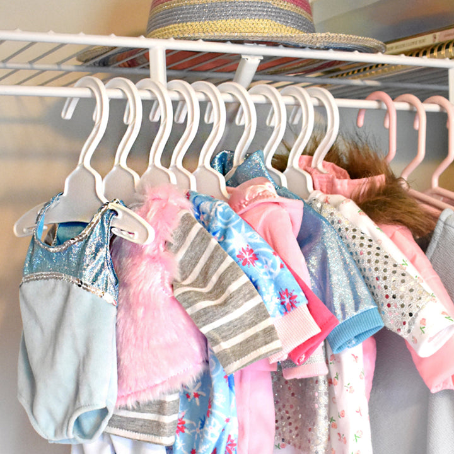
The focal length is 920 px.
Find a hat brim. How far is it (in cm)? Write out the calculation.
Pixel: (271, 40)
Opposite edges: (77, 55), (382, 43)
Apparent size = sqrt((382 - 77)**2 + (55 - 43)**2) = 305 px
Actual size ~ 26.5 cm
Distance from the camera = focal length * actual size / apparent size = 920 * 26.5 / 305 = 79.9 cm
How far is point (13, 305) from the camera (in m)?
0.914
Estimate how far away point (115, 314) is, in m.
0.646
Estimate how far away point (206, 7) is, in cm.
76.0
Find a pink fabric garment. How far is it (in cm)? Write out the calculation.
Pixel: (152, 308)
Opposite edges: (152, 189), (152, 399)
Apparent size = 399 - 189 = 210 px
Actual size ~ 14.7 cm
Distance from the camera = focal length * actual size / apparent size = 920 * 14.7 / 210 = 64.4 cm
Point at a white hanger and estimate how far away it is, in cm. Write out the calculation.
Pixel: (88, 183)
Opposite edges: (86, 75), (88, 221)
Apparent size = sqrt((88 - 86)**2 + (221 - 75)**2) = 146 px
Actual size ~ 10.8 cm
Distance from the camera = focal length * actual size / apparent size = 920 * 10.8 / 146 = 68.1 cm
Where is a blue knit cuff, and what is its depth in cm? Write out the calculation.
Pixel: (355, 330)
Opposite edges: (330, 345), (379, 314)
Apparent size = sqrt((379 - 330)**2 + (345 - 314)**2) = 58 px
Actual size ~ 4.2 cm
Distance from the camera = focal length * actual size / apparent size = 920 * 4.2 / 58 = 66.6 cm
